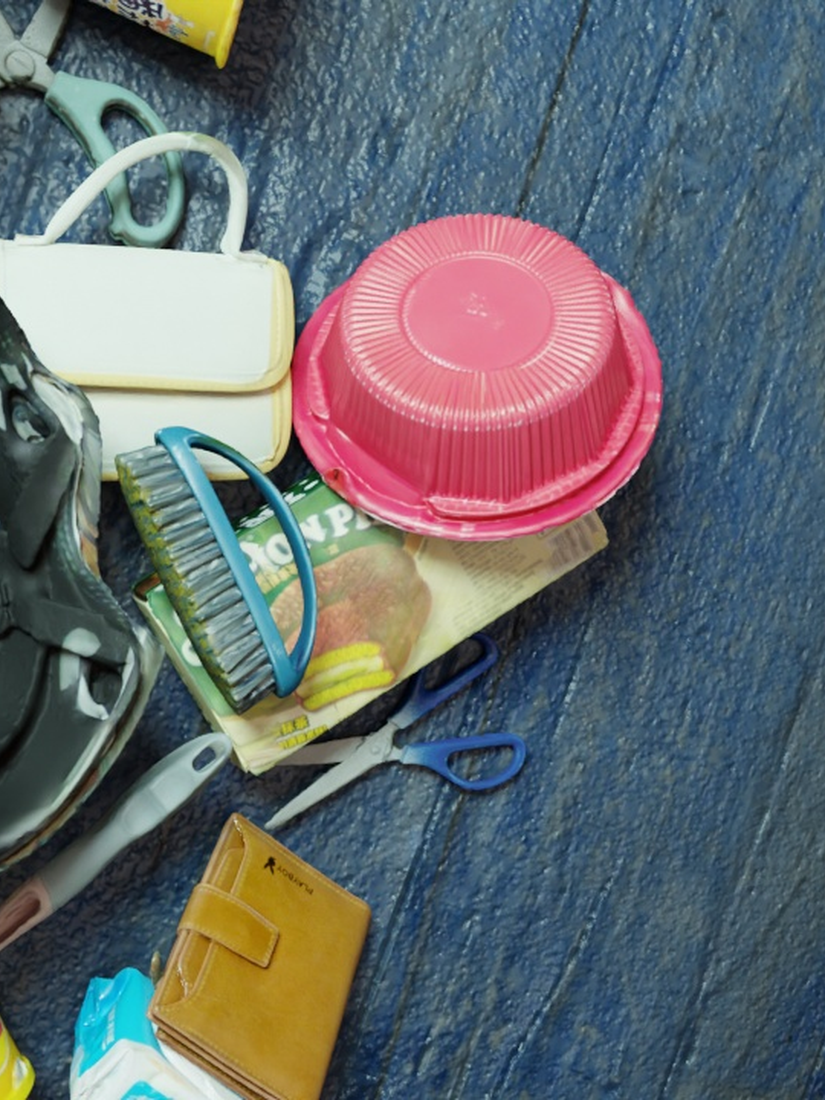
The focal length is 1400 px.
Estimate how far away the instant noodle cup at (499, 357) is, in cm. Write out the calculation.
Opposite edges: (292, 376), (661, 376)
Actual size across the line of sight ~ 18.6 cm
Apparent size = 661 - 292 = 369 px
Distance from the camera = focal length * actual size / apparent size = 1400 * 18.6 / 369 = 70.6 cm
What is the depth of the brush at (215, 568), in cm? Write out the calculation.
Opposite edges: (171, 426), (293, 692)
Actual size across the line of sight ~ 14.2 cm
Apparent size = sqrt((293 - 171)**2 + (692 - 426)**2) = 293 px
Distance from the camera = focal length * actual size / apparent size = 1400 * 14.2 / 293 = 67.8 cm
